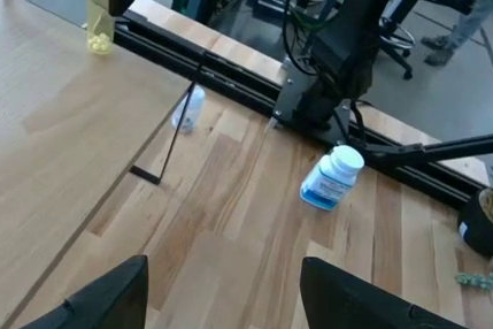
If the white bottle near (329, 182) were pushed farther away from the gripper in the camera view, which side of the gripper would it end up on, right or left?

Right.

For someone being photographed and looking back at this camera, is the white bottle near (329, 182) on their right or left?

Left.

